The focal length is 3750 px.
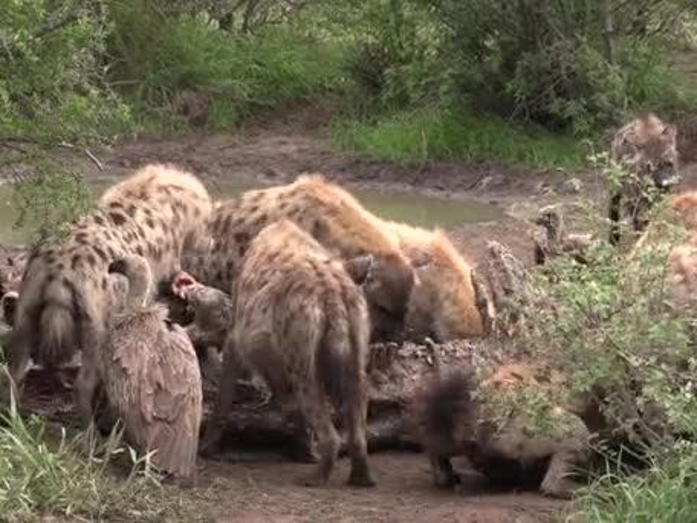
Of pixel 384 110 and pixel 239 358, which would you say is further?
pixel 384 110

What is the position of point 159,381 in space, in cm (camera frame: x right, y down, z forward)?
(-60, 38, 1191)

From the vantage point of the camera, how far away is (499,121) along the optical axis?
92.6 feet

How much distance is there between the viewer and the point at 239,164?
91.6 feet

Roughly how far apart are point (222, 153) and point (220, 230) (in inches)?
512

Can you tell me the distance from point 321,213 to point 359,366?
110 inches

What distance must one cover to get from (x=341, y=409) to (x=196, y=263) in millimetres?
3027

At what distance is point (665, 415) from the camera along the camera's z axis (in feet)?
35.0

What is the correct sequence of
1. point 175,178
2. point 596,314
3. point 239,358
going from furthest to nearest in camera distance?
point 175,178
point 239,358
point 596,314

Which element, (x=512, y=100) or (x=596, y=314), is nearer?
(x=596, y=314)

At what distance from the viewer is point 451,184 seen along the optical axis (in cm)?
2668

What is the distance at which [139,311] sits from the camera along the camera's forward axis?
12.4 meters

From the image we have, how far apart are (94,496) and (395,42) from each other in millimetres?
19565

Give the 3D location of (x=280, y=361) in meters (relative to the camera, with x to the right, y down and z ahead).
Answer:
(-0.23, 0.34, 12.78)

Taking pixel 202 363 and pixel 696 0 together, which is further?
pixel 696 0

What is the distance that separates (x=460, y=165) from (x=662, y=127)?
9.03m

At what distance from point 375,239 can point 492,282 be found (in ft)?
1.93

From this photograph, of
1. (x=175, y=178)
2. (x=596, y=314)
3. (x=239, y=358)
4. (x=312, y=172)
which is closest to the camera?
(x=596, y=314)

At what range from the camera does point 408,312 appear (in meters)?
15.3

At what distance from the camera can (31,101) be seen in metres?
13.2

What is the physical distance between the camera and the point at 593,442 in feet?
38.7

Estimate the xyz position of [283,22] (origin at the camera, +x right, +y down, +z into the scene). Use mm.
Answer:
(-574, -2113, 33162)

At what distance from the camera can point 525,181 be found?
26.4 meters
